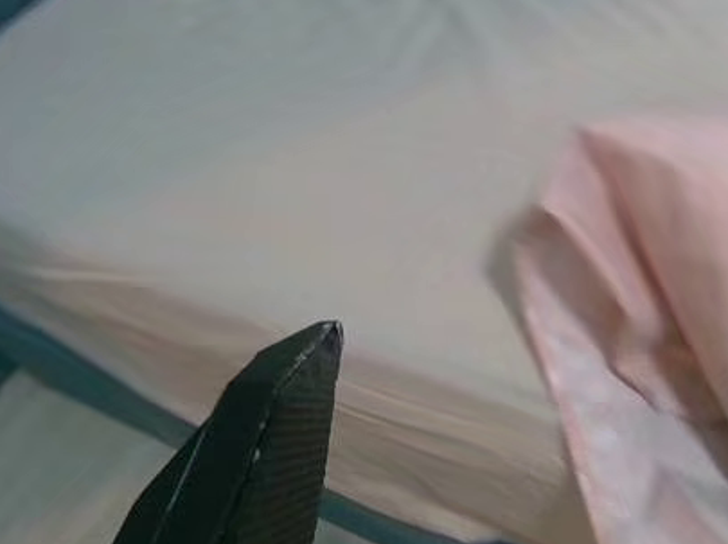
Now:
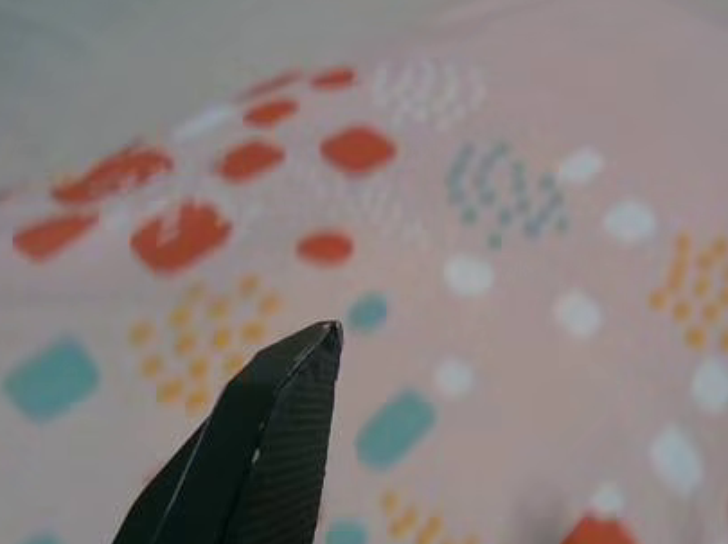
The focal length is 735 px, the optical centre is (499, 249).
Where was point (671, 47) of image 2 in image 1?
out of view
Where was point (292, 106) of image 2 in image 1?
out of view
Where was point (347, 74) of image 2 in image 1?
out of view
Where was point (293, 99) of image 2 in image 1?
out of view
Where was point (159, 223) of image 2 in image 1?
out of view
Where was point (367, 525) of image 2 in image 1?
out of view
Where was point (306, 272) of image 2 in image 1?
out of view
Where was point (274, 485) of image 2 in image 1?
on the gripper
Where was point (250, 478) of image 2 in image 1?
on the gripper
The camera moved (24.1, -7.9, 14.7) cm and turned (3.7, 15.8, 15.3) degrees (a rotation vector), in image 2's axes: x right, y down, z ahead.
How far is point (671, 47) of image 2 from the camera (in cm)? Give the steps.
Same point in image 1: out of view, so can't triangulate
Estimated depth: about 39.1 cm
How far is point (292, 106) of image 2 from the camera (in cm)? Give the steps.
Same point in image 1: out of view, so can't triangulate
Estimated depth: about 31.2 cm
